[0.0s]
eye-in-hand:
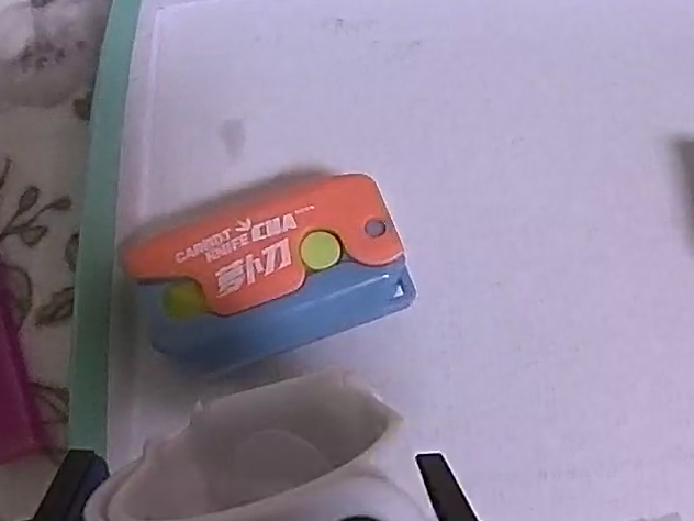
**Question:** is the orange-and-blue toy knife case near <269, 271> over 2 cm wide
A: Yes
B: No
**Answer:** A

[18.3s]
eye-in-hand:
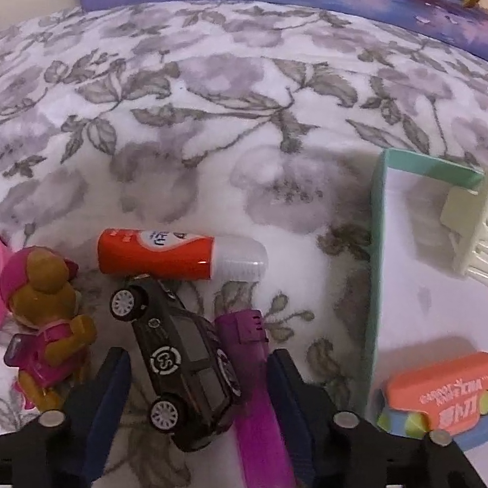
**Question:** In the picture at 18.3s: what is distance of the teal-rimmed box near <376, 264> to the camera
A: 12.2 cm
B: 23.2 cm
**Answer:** A

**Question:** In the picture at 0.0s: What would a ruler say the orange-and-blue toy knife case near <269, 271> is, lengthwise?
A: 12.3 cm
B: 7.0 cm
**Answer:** B

